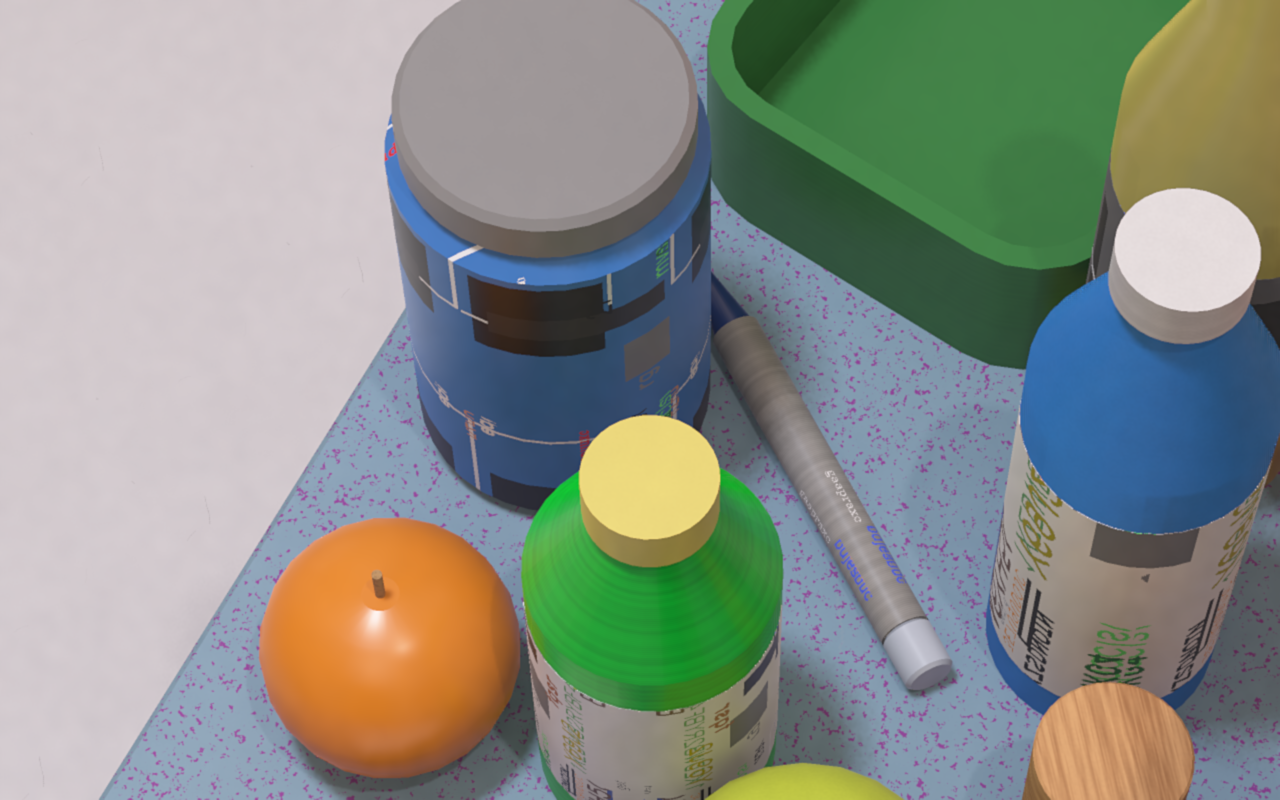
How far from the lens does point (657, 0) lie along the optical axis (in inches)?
37.57

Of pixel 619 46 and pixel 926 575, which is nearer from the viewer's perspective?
pixel 619 46

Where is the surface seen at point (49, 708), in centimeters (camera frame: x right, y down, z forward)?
(-27.4, 14.3, 157.2)

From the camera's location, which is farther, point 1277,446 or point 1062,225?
point 1062,225

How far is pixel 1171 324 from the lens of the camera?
27.48 inches

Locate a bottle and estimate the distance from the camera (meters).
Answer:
(1137, 461), 0.729 meters

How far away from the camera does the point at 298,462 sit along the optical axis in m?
1.634

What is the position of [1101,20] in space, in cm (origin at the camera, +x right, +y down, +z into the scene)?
(12.8, -10.6, 94.5)

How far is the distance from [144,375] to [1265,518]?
88.7 cm

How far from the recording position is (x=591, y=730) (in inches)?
30.49

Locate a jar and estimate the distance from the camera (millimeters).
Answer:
(550, 232), 758 millimeters

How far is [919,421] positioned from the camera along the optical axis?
34.89 inches

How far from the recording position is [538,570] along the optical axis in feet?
2.466

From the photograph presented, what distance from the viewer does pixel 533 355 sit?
2.622 ft

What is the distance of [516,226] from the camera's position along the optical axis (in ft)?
2.484

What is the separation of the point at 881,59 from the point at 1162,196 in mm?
242

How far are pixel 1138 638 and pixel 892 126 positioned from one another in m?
0.193

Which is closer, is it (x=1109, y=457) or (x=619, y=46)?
(x=1109, y=457)

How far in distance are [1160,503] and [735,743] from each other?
0.119 meters
